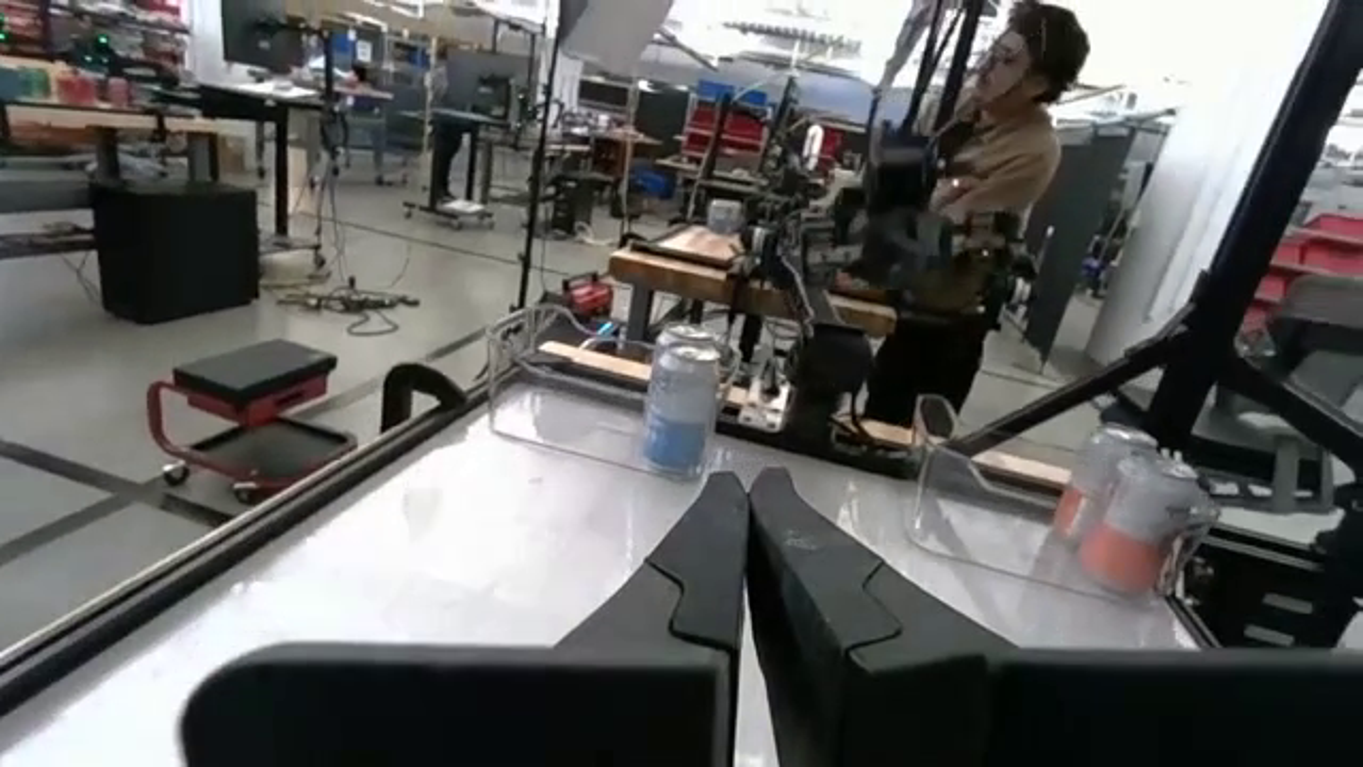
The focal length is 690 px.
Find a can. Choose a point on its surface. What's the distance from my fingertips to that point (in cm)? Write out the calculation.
Where the fingertips would meet: at (750, 510), depth ≈ 11.0 cm
Can: at (1114, 444), depth ≈ 64.9 cm
Forward = object depth − fingertip depth = 64.9 − 11.0 = 53.9 cm
Right of the fingertips ≈ 39.5 cm
Down from the fingertips ≈ 3.2 cm
Distance = √(forward² + right² + down²) = √(53.9² + 39.5² + 3.2²) = 66.9 cm
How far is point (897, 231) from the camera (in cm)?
58.1
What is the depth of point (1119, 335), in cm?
413.4
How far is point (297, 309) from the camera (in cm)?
351.2
